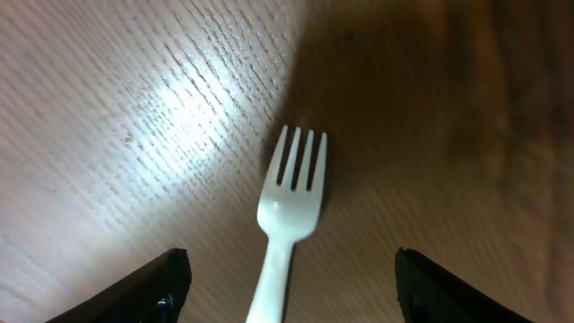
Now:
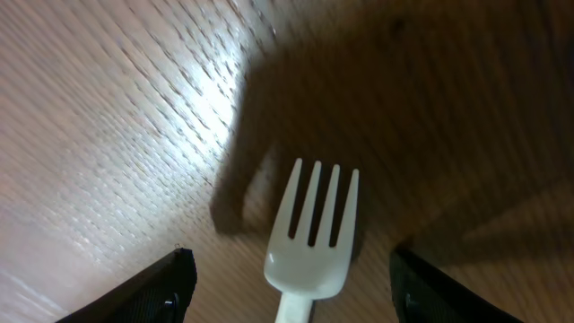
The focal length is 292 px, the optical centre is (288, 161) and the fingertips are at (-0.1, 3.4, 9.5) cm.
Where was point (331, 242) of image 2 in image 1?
[307, 186]
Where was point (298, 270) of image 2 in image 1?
[282, 214]
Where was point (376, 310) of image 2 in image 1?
[340, 253]
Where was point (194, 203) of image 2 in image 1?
[203, 165]
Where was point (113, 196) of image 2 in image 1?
[134, 163]
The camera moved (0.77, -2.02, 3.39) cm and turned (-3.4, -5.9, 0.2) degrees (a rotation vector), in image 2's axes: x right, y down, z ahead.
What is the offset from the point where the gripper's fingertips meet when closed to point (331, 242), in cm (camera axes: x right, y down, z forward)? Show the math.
Match in image 1: (307, 186)
Lens distortion: small
Corrected for the turn = (307, 186) rotated by (3.4, 5.9, -0.2) degrees = (337, 169)
Parallax in y = 169 − 242 = -73 px
Pixels from centre = 169 − 161 = 8 px
Depth = (focal length × move down − pixels from centre × move ahead) / parallax = (292 × (-2.02) − 8 × 3.39) / (-73) = (-589.84 − 27.12) / (-73) = -616.96 / (-73) = 8.5 cm
Right of the camera = (x − centre x) × depth / focal length = (331 − 288) × 8.5 / 292 = 1.3 cm
Down from the camera = (y − centre y) × depth / focal length = (242 − 161) × 8.5 / 292 = 2.4 cm
From the fingertips = (right, down, depth) − fingertips = (1.3, 2.4, 8.5) − (-0.1, 3.4, 9.5) = (1.4, -1.0, -1.0) cm
If I closed now, would that point be between the fingertips? maybe
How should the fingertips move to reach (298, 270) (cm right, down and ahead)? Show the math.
Match in image 1: (282, 214)
Lens distortion: small
Corrected for the turn = (282, 214) rotated by (3.4, 5.9, -0.2) degrees = (312, 196)
Parallax in y = 196 − 270 = -74 px
Pixels from centre = 196 − 161 = 35 px
Depth = (focal length × move down − pixels from centre × move ahead) / parallax = (292 × (-2.02) − 35 × 3.39) / (-74) = (-589.84 − 118.65) / (-74) = -708.49 / (-74) = 9.6 cm
Right of the camera = (x − centre x) × depth / focal length = (298 − 288) × 9.6 / 292 = 0.3 cm
Down from the camera = (y − centre y) × depth / focal length = (270 − 161) × 9.6 / 292 = 3.6 cm
From the fingertips = (right, down, depth) − fingertips = (0.3, 3.6, 9.6) − (-0.1, 3.4, 9.5) = (0.4, 0.2, 0.1) cm
If I closed now, would that point be between the fingertips? yes
